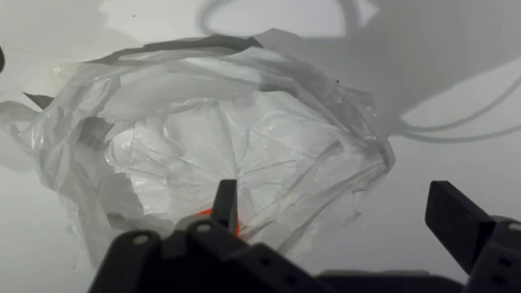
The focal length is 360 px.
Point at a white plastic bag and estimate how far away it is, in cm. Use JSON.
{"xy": [166, 121], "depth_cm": 33.0}
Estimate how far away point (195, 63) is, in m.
0.297
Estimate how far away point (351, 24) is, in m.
0.299
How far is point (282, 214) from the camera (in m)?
0.398
